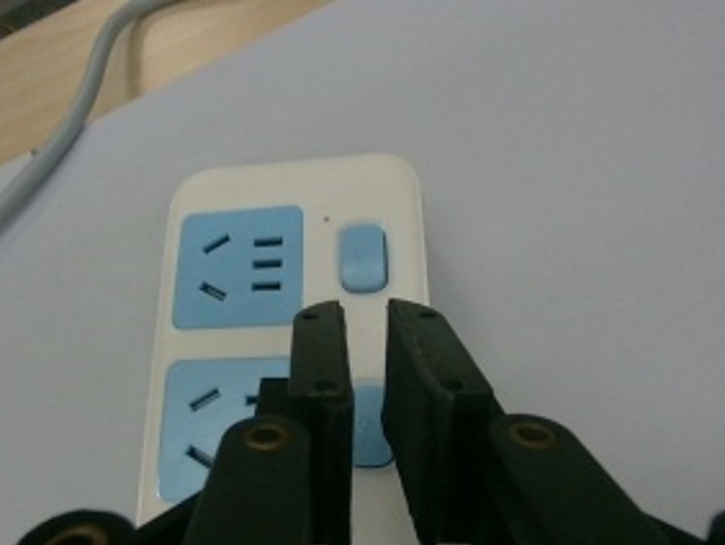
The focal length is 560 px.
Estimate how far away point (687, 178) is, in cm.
16.9
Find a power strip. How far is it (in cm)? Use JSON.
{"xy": [294, 235], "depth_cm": 14.7}
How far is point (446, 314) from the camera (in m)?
0.165
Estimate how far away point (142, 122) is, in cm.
21.0
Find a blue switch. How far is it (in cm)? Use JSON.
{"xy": [361, 248], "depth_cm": 14.2}
